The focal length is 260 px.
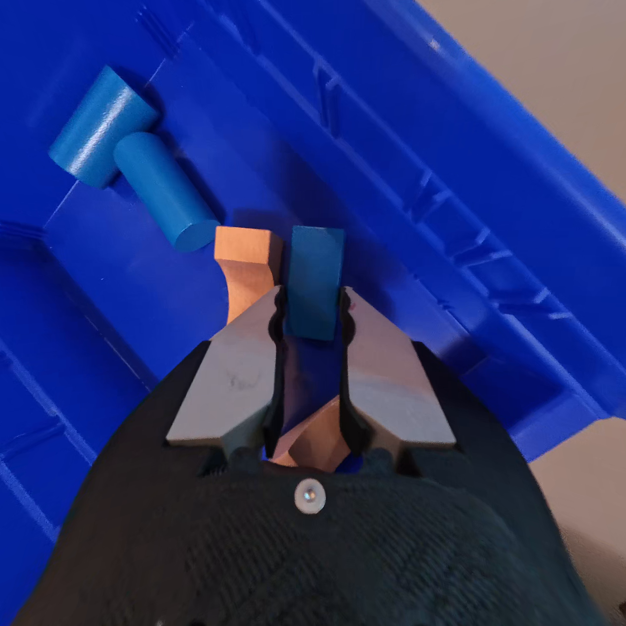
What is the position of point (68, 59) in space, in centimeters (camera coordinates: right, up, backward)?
(-12.5, 13.0, -13.5)

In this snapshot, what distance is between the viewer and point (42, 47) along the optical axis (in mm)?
126

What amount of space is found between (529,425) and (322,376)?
0.099m

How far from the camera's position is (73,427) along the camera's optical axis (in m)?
0.140

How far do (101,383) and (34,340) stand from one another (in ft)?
0.141

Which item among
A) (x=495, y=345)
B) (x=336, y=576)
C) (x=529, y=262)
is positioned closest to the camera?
(x=336, y=576)

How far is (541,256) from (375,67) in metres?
0.061

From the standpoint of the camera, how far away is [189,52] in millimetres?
159

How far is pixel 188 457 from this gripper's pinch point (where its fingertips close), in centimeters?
10.8

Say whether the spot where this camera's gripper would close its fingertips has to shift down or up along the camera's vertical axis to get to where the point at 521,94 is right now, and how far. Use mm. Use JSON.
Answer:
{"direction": "up", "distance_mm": 97}

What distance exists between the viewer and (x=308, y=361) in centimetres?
16.4

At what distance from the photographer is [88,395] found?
0.155 meters

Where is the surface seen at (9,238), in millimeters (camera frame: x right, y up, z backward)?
(-205, 50, -178)

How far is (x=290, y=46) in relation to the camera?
8.4 centimetres

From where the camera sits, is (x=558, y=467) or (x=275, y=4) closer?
(x=275, y=4)

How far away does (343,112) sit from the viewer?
0.087m

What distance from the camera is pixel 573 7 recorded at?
12.7cm

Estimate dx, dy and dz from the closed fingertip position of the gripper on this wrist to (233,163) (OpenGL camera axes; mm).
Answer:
(-48, 77, -8)

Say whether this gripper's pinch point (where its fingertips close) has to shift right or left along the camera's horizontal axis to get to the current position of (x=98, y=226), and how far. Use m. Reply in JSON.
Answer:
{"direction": "left", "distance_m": 0.148}

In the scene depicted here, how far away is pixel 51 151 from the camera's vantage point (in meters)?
0.148

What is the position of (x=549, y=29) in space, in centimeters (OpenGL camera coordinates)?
(11.7, 14.0, -13.0)

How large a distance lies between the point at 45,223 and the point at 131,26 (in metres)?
0.138

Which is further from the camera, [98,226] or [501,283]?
[98,226]

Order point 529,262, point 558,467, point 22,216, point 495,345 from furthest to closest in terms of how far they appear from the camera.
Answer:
point 22,216, point 558,467, point 495,345, point 529,262

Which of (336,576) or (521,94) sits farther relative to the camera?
(521,94)

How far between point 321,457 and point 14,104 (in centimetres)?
24.7

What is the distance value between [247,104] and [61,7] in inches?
3.40
